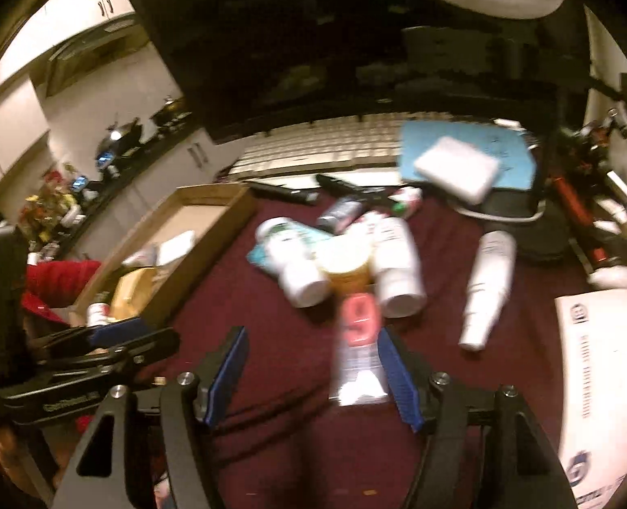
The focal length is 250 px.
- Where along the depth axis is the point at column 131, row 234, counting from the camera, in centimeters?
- Its depth is about 34.5 centimeters.
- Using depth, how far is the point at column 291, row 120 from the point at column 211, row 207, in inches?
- I'd say 8.1 inches.
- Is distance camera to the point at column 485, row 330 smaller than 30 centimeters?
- Yes
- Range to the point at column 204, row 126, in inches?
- Its depth is about 17.5 inches.
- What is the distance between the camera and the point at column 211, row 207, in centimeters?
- The point at column 211, row 207 sits about 37.7 centimeters away.
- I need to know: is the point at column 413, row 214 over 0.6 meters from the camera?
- No
